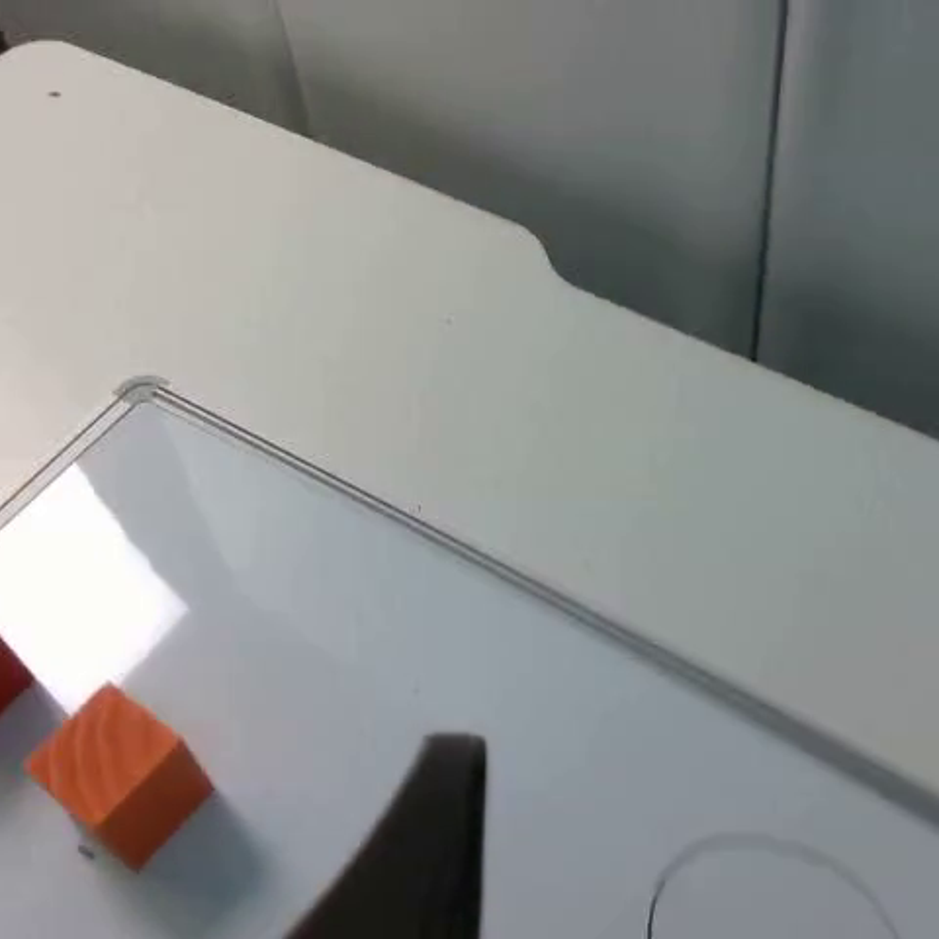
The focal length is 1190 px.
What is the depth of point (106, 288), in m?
0.78
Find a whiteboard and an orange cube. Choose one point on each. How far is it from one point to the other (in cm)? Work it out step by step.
Whiteboard: pixel (286, 621), depth ≈ 61.4 cm
Orange cube: pixel (116, 767), depth ≈ 50.9 cm
Difference in the image plane ≈ 7.2 cm
Depth difference = 61.4 - 50.9 = 10.5 cm
Total distance = √(difference in the image plane² + depth difference²) = √(7.2² + 10.5²) = 12.7 cm
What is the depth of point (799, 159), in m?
0.67
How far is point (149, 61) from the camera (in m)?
1.02
